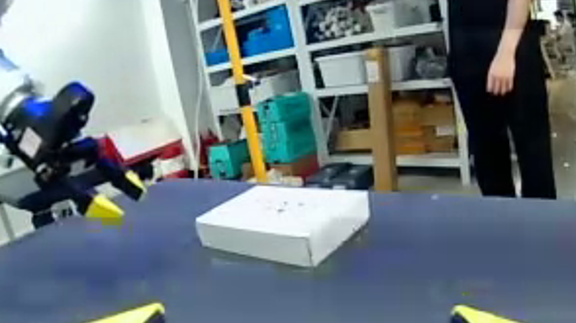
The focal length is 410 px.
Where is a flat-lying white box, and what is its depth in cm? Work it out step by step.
Position in the image: (271, 222)
Opposite edges: (196, 220), (357, 229)
Apparent size = √((357 − 196)² + (229 − 220)²) = 161 px
Real size ≈ 22.2 cm
Distance from the camera = focal length × real size / apparent size = 410 × 22.2 / 161 = 56.5 cm
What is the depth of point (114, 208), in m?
0.412
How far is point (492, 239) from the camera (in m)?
0.440
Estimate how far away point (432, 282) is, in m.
0.389
